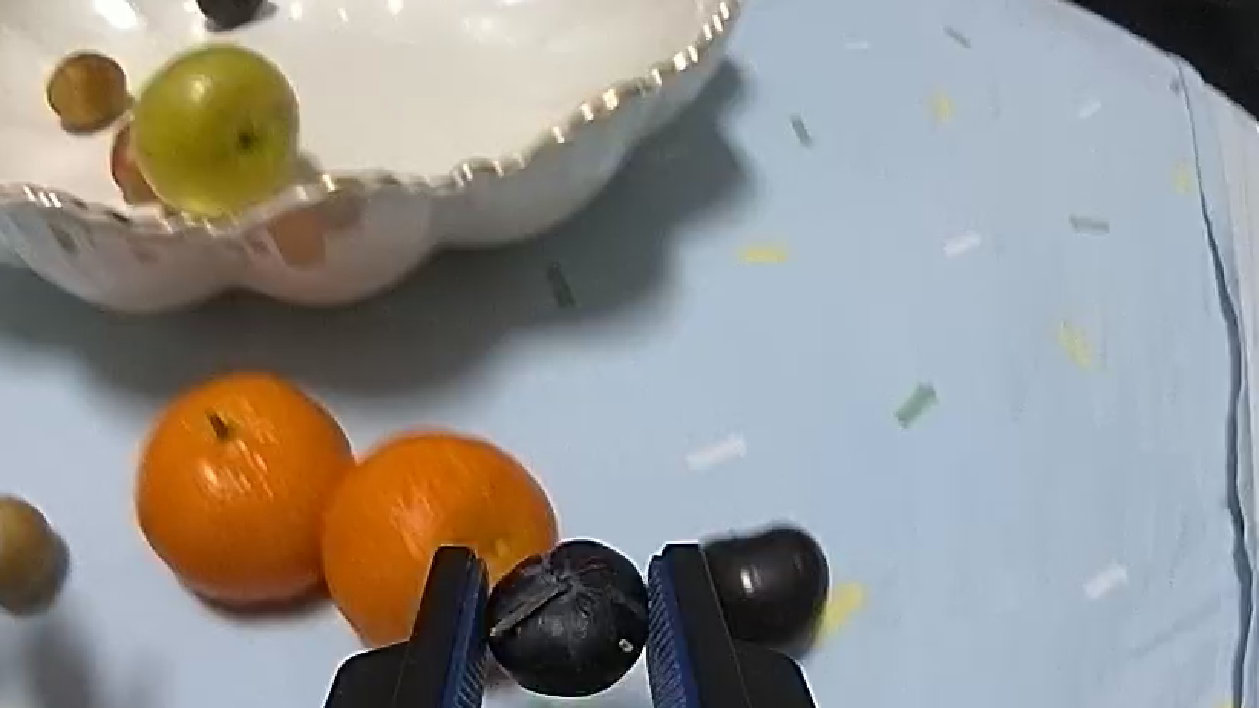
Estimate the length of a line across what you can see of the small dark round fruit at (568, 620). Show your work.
Actual size ≈ 2.0 cm
Edges: (568, 541), (568, 698)
Apparent size = 698 - 541 = 157 px
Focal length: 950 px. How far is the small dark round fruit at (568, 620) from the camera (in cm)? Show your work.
Depth = focal length · actual size / apparent size = 950 · 2.0 / 157 = 12.1 cm
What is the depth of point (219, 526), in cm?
16.5
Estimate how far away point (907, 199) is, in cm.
27.8
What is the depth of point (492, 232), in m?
0.216
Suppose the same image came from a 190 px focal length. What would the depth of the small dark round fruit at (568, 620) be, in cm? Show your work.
Depth = focal length · actual size / apparent size = 190 · 2.0 / 157 = 2.4 cm
